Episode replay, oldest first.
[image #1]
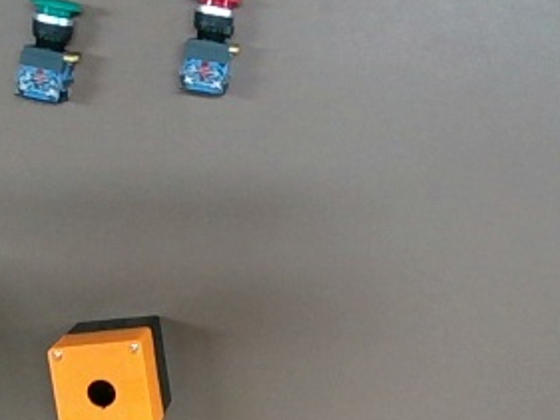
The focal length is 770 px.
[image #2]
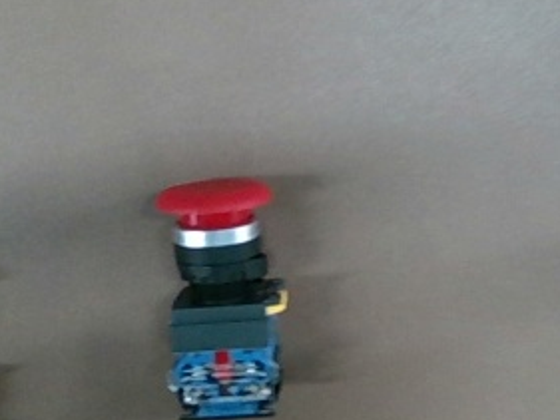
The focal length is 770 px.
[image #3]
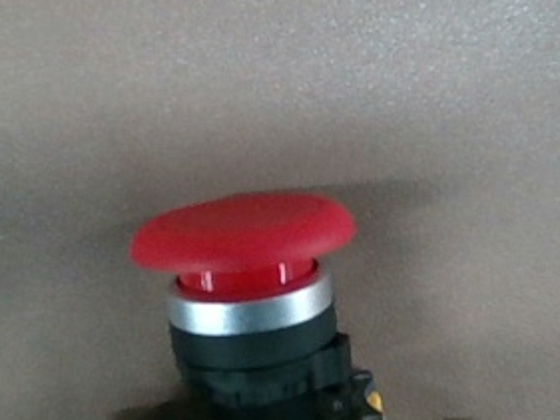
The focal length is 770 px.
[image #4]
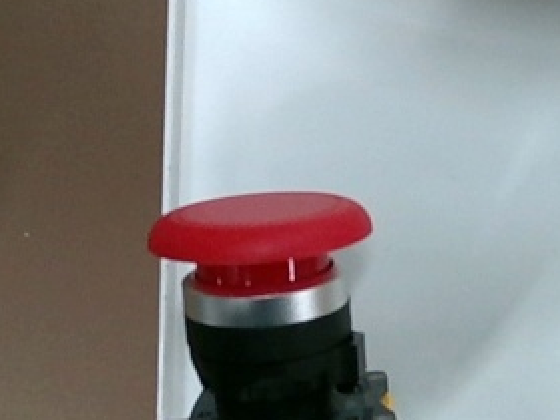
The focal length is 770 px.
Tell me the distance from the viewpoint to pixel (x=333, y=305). Around 132mm.
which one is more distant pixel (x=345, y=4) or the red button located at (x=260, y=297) Pixel (x=345, y=4).
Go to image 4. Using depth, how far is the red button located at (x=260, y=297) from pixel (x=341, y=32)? Around 101mm.
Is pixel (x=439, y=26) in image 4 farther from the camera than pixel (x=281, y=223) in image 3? Yes.
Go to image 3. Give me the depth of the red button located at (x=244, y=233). Around 130mm.
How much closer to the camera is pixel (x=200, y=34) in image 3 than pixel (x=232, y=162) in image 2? 129mm.
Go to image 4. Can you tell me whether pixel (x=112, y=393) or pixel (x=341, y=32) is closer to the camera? Pixel (x=341, y=32).
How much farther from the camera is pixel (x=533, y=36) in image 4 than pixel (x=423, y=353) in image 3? 64mm.
